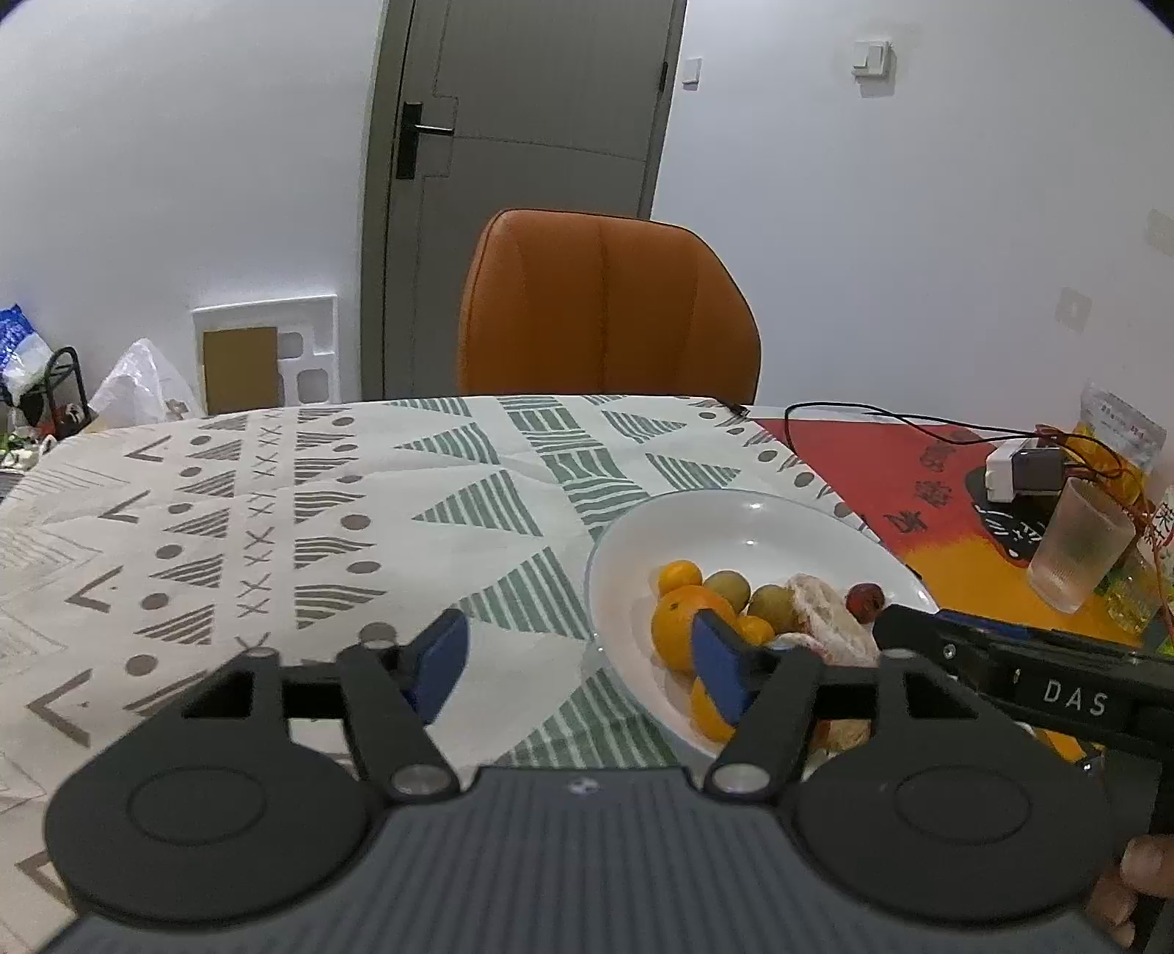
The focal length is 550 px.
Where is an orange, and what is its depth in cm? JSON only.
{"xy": [674, 610], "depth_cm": 24.9}
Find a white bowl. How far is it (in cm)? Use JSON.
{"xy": [768, 538], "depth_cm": 33.0}
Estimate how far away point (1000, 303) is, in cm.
65.2
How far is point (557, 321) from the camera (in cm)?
72.0
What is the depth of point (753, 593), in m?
0.28
